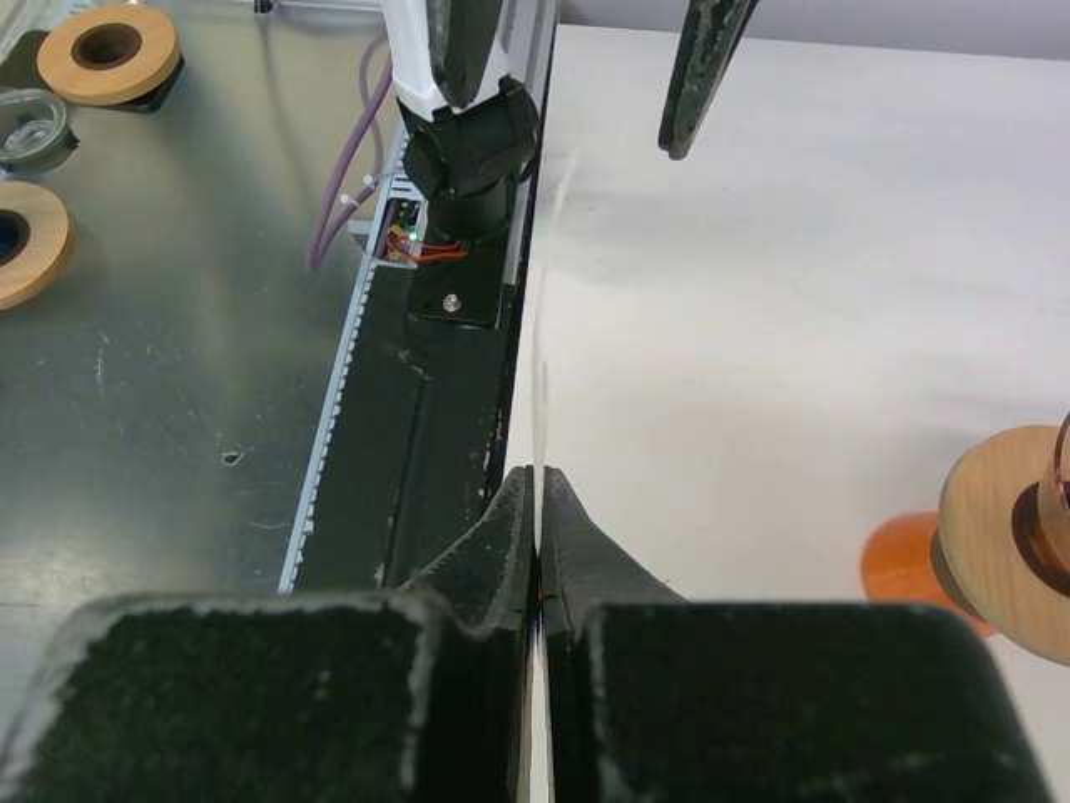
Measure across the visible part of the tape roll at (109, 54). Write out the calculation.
Real span ≈ 11.9 cm
Opposite edges: (45, 81), (174, 29)
Apparent span = √((174 - 45)² + (81 - 29)²) = 139 px
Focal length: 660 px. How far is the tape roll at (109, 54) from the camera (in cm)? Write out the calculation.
Depth = focal length × real span / apparent span = 660 × 11.9 / 139 = 56.5 cm
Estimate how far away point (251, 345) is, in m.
0.509
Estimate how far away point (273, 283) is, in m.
0.531
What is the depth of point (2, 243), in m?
0.512
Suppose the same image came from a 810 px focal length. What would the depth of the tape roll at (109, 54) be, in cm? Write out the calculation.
Depth = focal length × real span / apparent span = 810 × 11.9 / 139 = 69.3 cm
